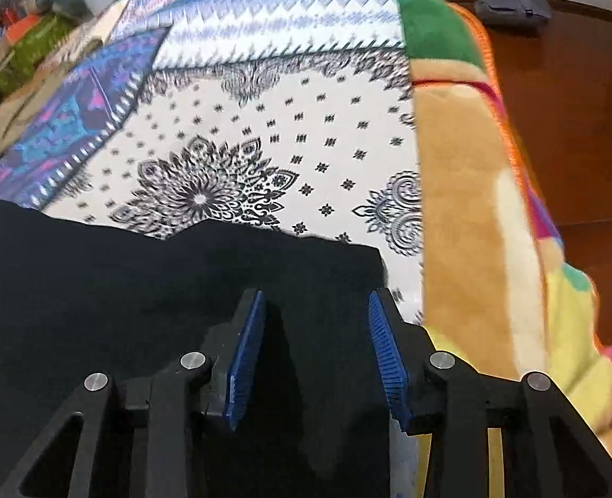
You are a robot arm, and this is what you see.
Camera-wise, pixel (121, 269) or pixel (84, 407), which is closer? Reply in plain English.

Going with pixel (84, 407).

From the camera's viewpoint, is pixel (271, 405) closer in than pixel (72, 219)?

yes

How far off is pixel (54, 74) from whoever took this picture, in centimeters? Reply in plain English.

39.1 cm, roughly.

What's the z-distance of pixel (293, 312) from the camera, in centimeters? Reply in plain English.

13.5 cm or so.

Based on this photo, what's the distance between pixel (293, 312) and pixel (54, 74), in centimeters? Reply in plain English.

About 60.4 cm.

